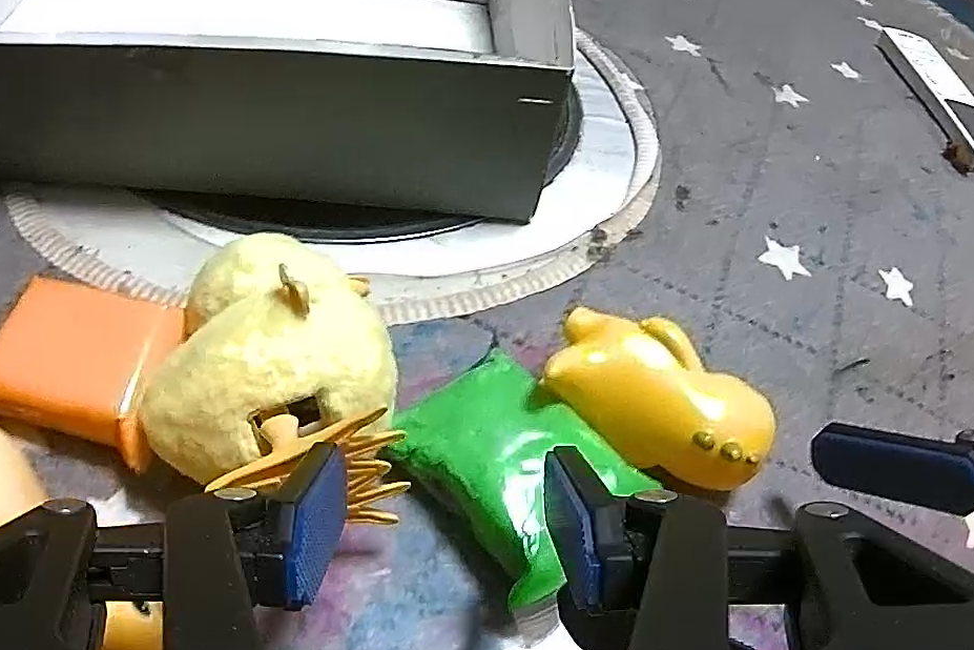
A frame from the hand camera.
Holding the camera still, in which sideways direction must the yellow plush chick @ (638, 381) be moved to be centred in the image?
Answer: Left
Going by the photo, to move the green packet to where the yellow plush chick is, would you go right or left?
Answer: Right
From what you can see, is the yellow plush chick narrow enough to fit between fingers opened to 6 centimetres? Write 1 for yes and 0 for no.
Answer: 1
